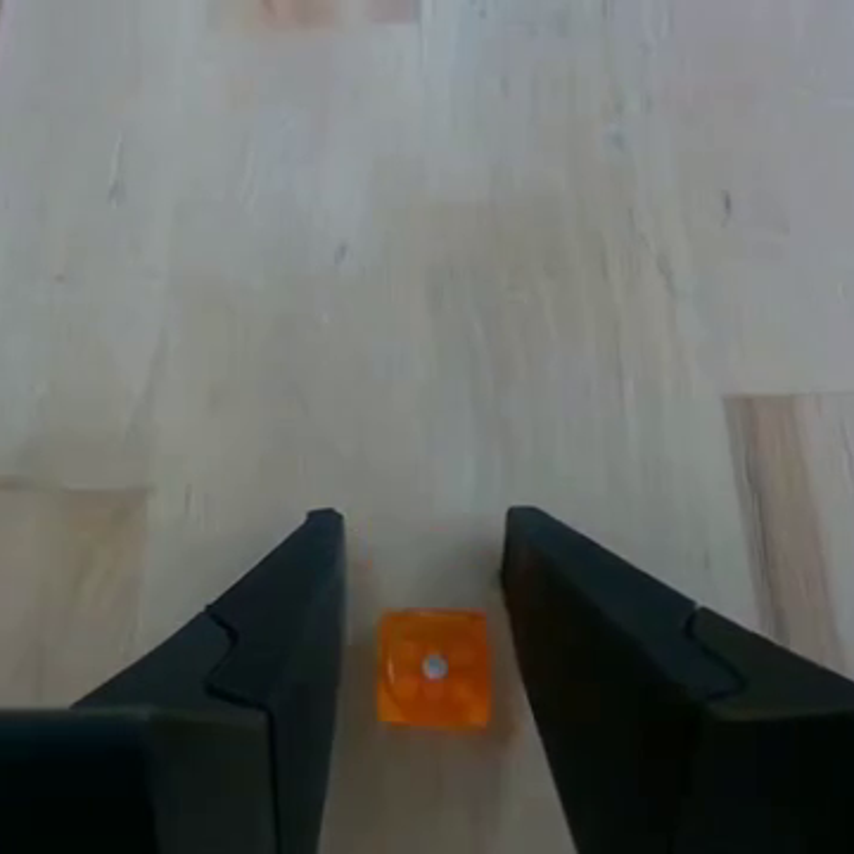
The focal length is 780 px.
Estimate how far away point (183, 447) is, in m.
0.11
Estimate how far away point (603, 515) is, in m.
0.10
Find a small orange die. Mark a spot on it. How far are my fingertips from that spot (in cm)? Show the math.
Where the fingertips would meet: pixel (443, 555), depth: about 10.9 cm
Small orange die: pixel (432, 641), depth: about 9.3 cm
Ahead = object depth - fingertip depth = 9.3 - 10.9 = -1.6 cm
Right of the fingertips: about -0.3 cm
Down from the fingertips: about 0.8 cm
Distance = sqrt(ahead^2 + right^2 + down^2) = sqrt((-1.6)^2 + (-0.3)^2 + 0.8^2) = 1.8 cm
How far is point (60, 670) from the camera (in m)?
0.10
